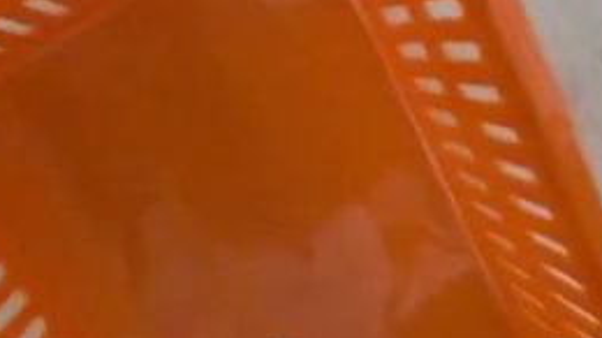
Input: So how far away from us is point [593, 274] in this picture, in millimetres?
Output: That's 118 millimetres.
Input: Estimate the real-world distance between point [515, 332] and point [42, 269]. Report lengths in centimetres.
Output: Somewhere around 11.3 centimetres.
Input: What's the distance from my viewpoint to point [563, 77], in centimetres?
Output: Roughly 16.8 centimetres.
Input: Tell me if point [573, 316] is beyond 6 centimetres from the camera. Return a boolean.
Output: true
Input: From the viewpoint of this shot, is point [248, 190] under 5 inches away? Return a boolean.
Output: false
